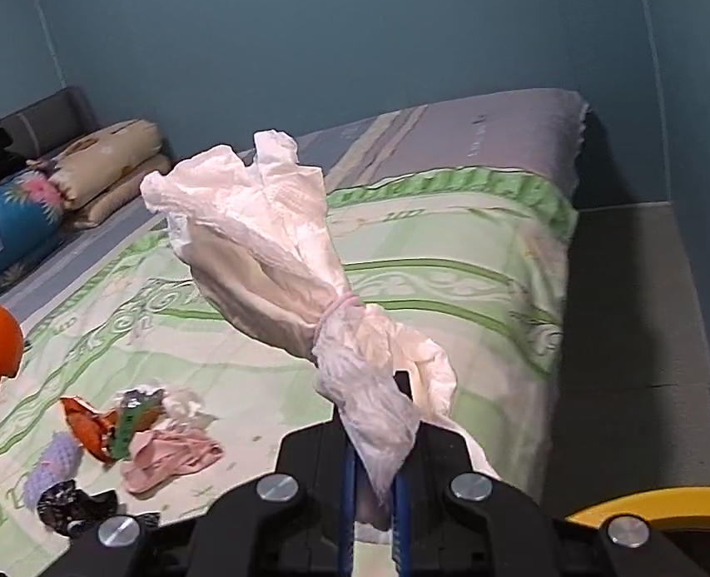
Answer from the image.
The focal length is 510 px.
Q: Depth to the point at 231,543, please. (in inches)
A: I'd say 2.6 in.
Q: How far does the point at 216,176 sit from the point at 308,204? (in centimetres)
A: Approximately 3.2 cm.
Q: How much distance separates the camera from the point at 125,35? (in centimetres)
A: About 201.0 cm from the camera.
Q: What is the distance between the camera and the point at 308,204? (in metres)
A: 0.155 m.
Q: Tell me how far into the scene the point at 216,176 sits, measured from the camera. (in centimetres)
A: About 15.8 cm from the camera.
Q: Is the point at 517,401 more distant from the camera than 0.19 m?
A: yes
